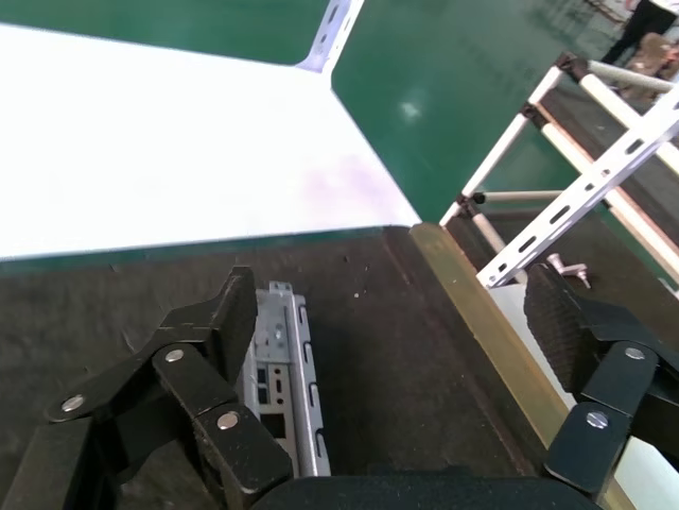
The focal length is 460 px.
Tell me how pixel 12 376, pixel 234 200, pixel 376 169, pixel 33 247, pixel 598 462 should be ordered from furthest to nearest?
pixel 376 169
pixel 234 200
pixel 33 247
pixel 12 376
pixel 598 462

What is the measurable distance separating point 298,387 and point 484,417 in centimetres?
13.4

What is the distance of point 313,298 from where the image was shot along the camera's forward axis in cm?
31.0

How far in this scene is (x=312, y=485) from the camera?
72 mm

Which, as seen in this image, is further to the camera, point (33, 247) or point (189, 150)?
point (189, 150)

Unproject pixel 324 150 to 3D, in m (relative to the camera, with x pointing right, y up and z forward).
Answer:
(-0.021, 0.146, 0.651)

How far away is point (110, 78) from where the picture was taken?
56.6cm

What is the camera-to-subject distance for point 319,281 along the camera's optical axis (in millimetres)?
322

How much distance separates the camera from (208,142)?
1.852 feet

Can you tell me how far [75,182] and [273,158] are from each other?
22.5cm

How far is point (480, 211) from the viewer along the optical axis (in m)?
1.131

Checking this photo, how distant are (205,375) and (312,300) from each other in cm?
20.7

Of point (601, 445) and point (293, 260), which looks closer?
point (601, 445)

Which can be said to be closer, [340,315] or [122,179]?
[340,315]

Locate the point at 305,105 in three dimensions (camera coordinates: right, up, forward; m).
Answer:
(-0.051, 0.223, 0.697)

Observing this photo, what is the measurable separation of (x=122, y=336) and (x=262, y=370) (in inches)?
2.90

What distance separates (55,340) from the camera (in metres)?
0.227

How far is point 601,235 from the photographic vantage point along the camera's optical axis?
1.411 m

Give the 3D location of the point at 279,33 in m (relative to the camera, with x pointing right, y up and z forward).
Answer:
(-0.093, 0.347, 0.731)

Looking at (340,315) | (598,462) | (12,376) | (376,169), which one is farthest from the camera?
(376,169)

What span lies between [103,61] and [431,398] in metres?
0.558

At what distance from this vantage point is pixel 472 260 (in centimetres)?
112.8

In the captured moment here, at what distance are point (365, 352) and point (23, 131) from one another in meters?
0.418
